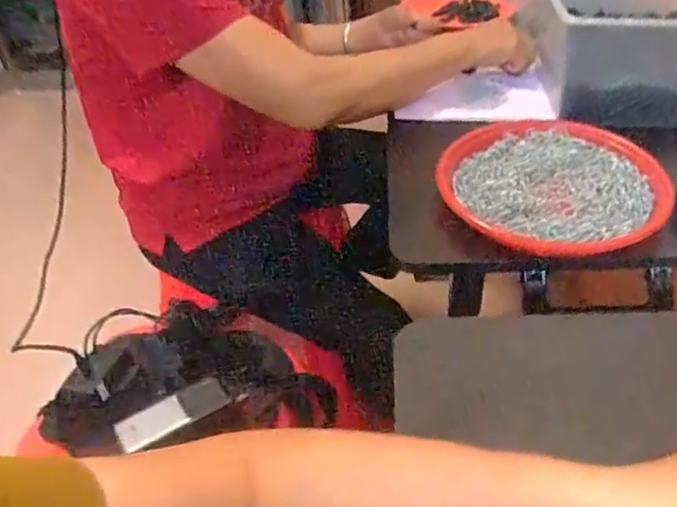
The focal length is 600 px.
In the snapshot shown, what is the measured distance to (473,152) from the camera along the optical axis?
686mm

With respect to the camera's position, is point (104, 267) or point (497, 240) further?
point (104, 267)

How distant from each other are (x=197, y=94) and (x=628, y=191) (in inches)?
18.53

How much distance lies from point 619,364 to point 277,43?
0.546 meters

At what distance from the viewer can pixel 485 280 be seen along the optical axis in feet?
1.918

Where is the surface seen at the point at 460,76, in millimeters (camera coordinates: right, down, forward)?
(177, -255, 836)

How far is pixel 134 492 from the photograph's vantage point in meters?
0.293

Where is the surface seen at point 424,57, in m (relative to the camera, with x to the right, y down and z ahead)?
(0.118, -0.268, 0.800)

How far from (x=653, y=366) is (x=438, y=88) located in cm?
46.9

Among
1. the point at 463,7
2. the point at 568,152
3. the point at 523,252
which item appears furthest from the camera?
the point at 463,7

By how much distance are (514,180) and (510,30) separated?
1.087ft

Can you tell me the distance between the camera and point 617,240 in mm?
543

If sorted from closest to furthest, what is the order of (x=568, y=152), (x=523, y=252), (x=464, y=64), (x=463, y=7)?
(x=523, y=252), (x=568, y=152), (x=464, y=64), (x=463, y=7)

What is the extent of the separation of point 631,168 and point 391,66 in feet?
1.133

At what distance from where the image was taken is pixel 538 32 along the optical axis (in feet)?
2.798

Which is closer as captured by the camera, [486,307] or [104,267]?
[486,307]

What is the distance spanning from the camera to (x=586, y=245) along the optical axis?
541 millimetres

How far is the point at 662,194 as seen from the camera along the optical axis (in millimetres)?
589

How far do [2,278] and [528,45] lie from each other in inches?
28.08

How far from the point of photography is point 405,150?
0.759 metres

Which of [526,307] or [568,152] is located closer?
[526,307]

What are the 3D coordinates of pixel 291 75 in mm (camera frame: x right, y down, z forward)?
(-58, -237, 806)

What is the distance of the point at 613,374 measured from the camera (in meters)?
0.584
